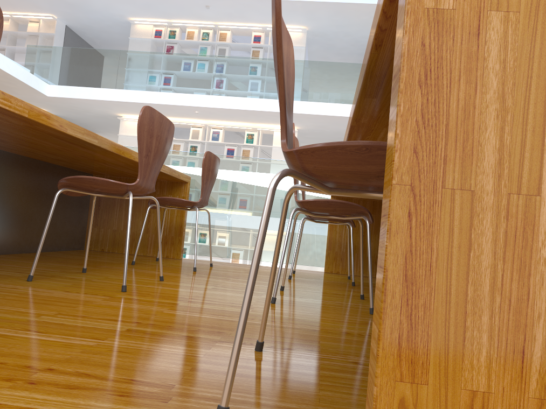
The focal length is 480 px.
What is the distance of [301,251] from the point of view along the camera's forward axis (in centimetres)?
354

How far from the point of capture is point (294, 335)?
1247 mm

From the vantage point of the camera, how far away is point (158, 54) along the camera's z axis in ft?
28.6

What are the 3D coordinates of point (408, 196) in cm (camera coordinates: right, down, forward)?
(11, -1, 37)

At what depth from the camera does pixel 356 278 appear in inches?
127

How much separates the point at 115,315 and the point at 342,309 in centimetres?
85

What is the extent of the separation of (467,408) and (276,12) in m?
0.57

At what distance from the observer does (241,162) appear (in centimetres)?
359

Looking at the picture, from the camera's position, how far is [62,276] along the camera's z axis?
195 cm

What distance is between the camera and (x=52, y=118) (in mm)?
1688

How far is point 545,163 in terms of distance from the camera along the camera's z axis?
363 millimetres

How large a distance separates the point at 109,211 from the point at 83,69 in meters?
6.35

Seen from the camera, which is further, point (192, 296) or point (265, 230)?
point (192, 296)

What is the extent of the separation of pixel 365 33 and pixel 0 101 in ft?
29.7

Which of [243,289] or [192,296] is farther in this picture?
[243,289]

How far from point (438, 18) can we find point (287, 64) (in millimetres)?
616

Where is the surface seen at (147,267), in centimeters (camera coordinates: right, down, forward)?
(-70, 35, 266)

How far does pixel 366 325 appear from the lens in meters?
1.49

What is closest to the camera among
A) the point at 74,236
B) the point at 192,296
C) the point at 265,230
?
the point at 265,230

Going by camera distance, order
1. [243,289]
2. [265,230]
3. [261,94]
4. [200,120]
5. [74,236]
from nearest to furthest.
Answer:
[265,230]
[243,289]
[74,236]
[261,94]
[200,120]

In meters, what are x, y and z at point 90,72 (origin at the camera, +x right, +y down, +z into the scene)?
(-3.37, -2.43, 8.81)

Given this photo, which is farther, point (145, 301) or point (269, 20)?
point (269, 20)

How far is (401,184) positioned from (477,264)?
0.08m
